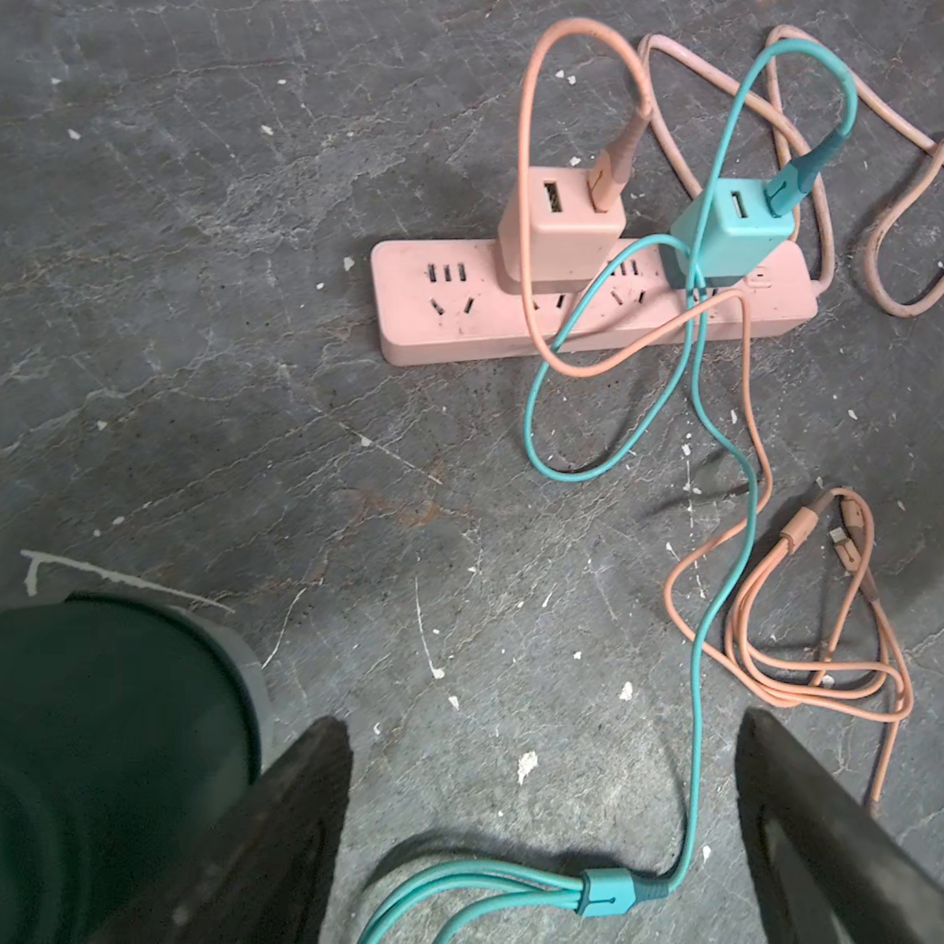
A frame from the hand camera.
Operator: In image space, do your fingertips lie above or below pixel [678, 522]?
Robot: The fingertips appear below pixel [678, 522] in the image.
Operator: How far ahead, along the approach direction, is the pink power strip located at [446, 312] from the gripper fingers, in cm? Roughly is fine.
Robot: About 16 centimeters, forward only.
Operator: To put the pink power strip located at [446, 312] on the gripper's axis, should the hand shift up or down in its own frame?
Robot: You'd move up.
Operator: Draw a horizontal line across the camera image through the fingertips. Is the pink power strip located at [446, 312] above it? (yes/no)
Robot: Yes.
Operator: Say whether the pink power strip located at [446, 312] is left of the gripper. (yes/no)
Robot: Yes.
